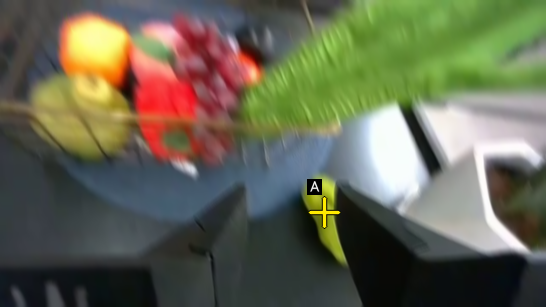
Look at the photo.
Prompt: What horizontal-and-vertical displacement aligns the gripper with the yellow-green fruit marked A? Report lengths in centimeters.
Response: 4.7 to the right and 10.8 down

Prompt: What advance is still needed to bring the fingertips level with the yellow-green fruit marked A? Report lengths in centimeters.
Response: 15.6

